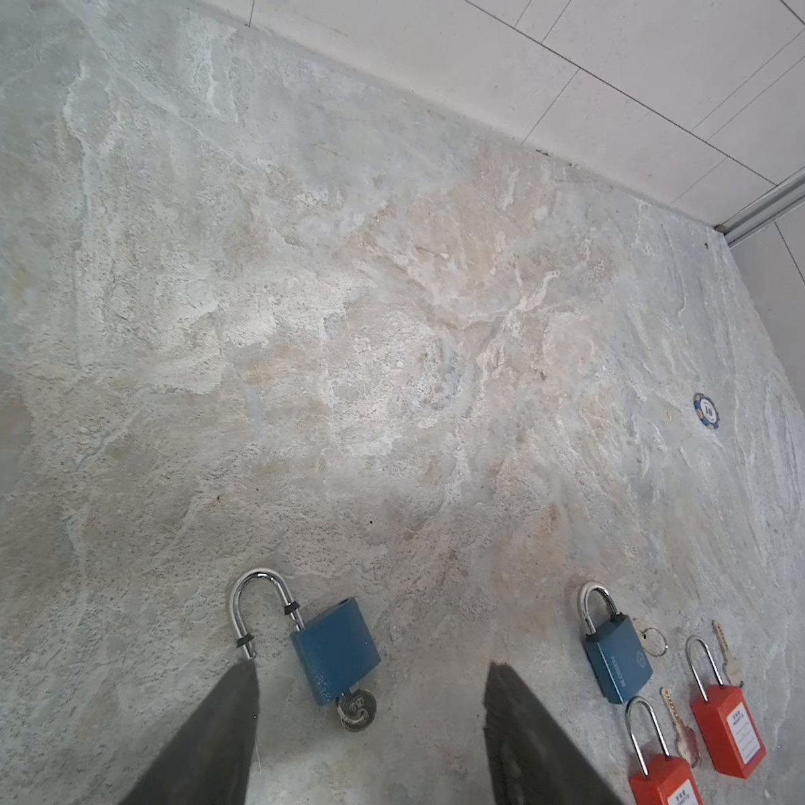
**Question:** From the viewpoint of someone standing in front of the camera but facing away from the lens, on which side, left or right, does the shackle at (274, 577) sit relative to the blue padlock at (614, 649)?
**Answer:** left

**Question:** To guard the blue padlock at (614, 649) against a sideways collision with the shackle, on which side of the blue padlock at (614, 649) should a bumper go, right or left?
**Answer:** left

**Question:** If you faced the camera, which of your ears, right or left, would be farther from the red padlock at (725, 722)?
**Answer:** right

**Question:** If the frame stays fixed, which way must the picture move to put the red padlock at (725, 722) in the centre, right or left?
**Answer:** left

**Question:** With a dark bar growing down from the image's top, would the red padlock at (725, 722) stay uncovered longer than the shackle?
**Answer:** yes

